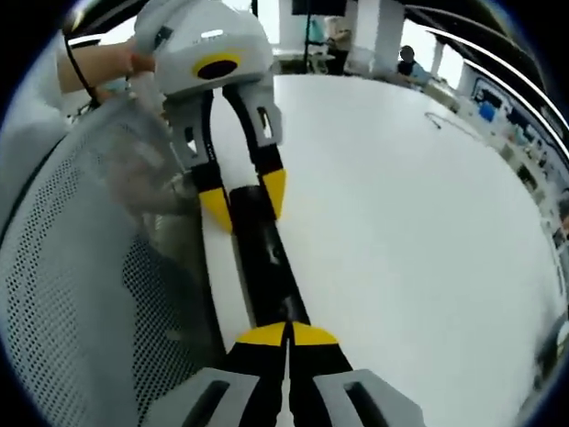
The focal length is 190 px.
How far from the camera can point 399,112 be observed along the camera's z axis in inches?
16.48

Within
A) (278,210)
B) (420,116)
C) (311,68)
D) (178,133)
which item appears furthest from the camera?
(311,68)

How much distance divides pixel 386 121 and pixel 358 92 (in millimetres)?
229

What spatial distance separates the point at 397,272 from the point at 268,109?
0.18 metres

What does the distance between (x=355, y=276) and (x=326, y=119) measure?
0.30 m

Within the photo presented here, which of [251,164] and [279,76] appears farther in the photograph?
[279,76]

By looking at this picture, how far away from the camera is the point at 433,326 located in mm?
115

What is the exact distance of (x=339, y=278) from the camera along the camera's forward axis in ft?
0.49

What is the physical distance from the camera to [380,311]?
13.1cm

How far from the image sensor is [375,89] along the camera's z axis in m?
0.57

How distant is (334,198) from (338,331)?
0.13 metres

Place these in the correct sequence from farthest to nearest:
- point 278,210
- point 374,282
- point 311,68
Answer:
point 311,68, point 278,210, point 374,282

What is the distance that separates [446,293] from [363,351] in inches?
4.28

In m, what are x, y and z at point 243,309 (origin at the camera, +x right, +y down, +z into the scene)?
(-0.032, 0.073, 0.135)

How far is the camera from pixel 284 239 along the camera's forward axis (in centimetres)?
17.5

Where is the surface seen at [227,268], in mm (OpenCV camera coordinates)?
(-49, 47, 156)

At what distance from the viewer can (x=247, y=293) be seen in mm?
143

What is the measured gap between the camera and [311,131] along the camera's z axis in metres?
0.30

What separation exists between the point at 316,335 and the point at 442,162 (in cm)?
39.1

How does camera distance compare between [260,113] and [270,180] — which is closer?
[260,113]

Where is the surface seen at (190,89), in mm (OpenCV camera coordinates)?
(-63, -86, 101)

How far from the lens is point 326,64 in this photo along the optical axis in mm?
1707

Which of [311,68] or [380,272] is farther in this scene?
[311,68]
